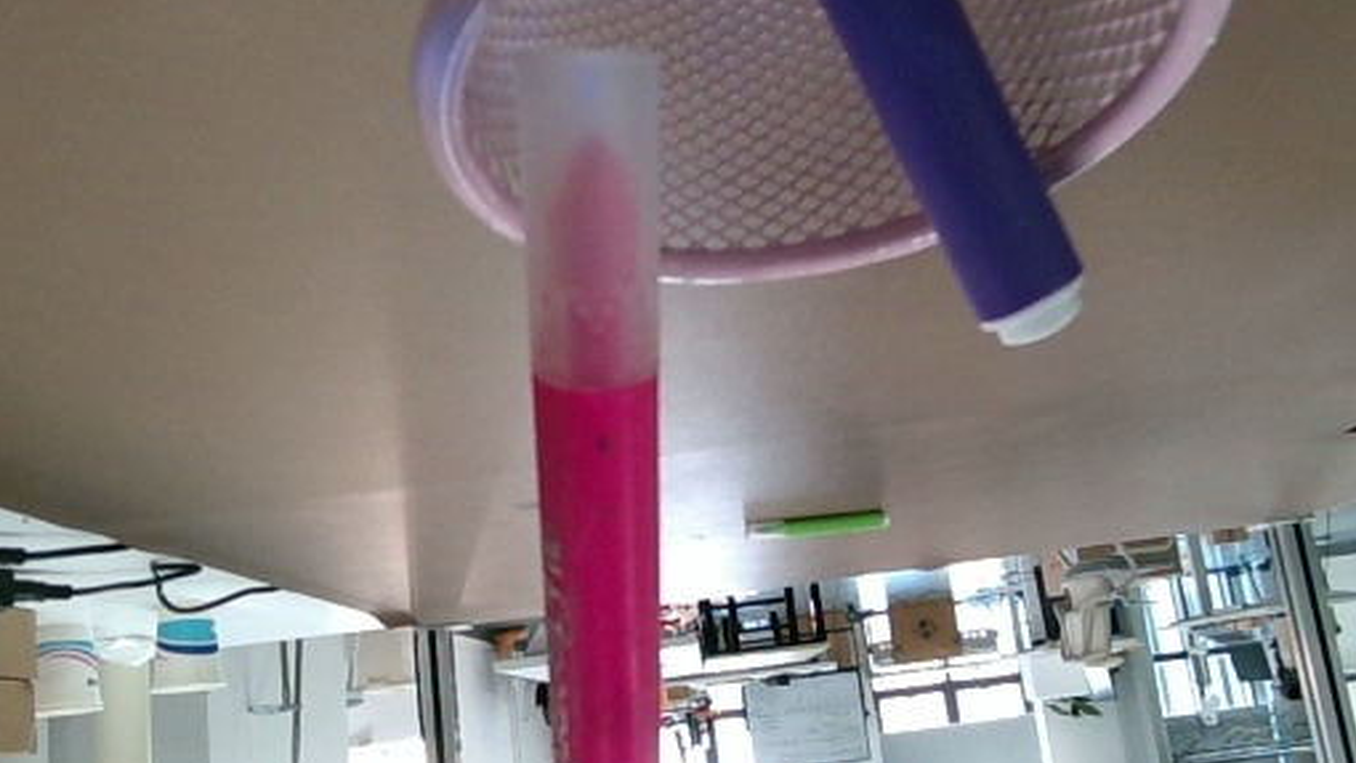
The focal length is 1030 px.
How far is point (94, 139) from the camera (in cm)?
26.5
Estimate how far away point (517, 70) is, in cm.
10.2
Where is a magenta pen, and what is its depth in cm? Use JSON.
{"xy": [591, 586], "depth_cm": 12.1}
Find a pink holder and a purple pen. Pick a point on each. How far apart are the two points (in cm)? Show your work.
Pink holder: at (838, 261), depth: about 16.0 cm
Purple pen: at (918, 89), depth: about 12.5 cm
Offset in the image plane: about 1.4 cm
Depth offset = 16.0 - 12.5 = 3.5 cm
Total distance = sqrt(offset in the image plane^2 + depth offset^2) = sqrt(1.4^2 + 3.5^2) = 3.8 cm
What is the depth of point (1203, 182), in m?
0.361
